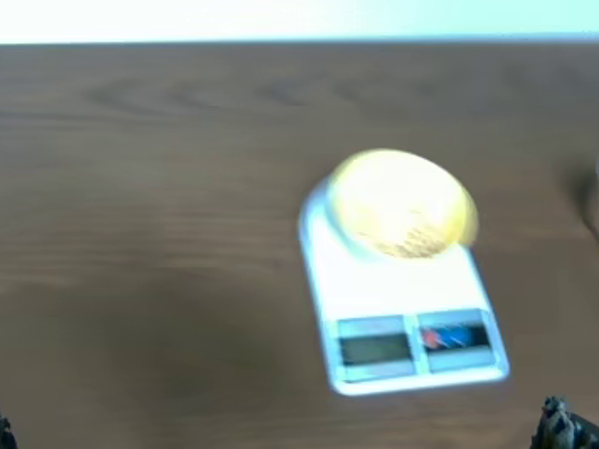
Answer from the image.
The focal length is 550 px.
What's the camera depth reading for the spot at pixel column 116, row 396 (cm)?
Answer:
Around 41.8 cm.
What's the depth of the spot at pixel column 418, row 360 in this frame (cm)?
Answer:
Around 45.7 cm.
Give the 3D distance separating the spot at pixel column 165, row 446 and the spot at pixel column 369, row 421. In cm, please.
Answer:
Around 16.1 cm.
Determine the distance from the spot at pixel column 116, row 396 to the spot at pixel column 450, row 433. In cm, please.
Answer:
Around 26.8 cm.
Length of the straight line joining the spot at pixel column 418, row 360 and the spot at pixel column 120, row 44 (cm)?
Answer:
Around 51.5 cm.
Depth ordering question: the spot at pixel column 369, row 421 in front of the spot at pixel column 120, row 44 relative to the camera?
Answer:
Yes.
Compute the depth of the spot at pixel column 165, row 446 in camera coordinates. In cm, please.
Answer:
Around 40.0 cm.
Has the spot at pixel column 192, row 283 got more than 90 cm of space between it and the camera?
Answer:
No.
